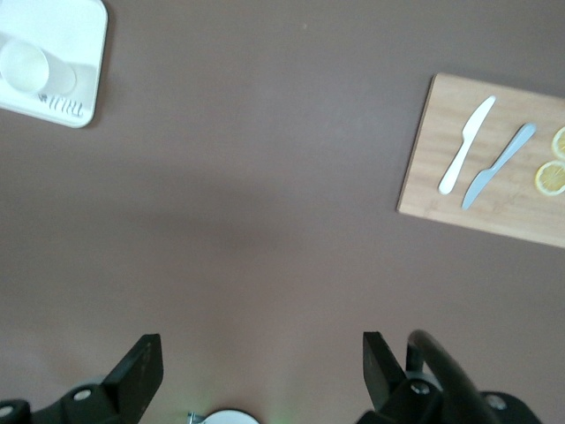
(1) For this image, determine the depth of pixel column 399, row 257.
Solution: Approximately 63.1 centimeters
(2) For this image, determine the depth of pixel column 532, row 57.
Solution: Approximately 55.6 centimeters
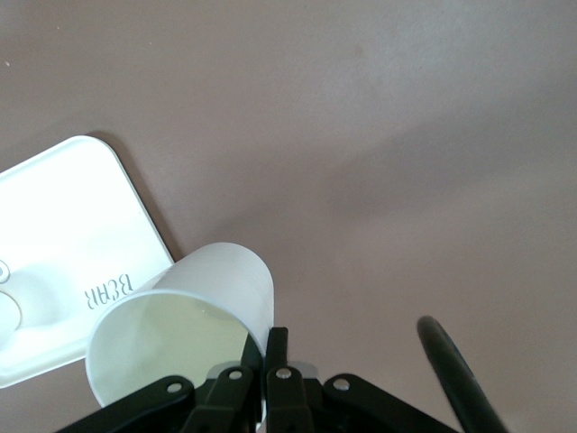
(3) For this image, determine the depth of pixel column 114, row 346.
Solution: Approximately 14.2 centimeters
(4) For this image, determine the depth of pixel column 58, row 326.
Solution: Approximately 40.8 centimeters
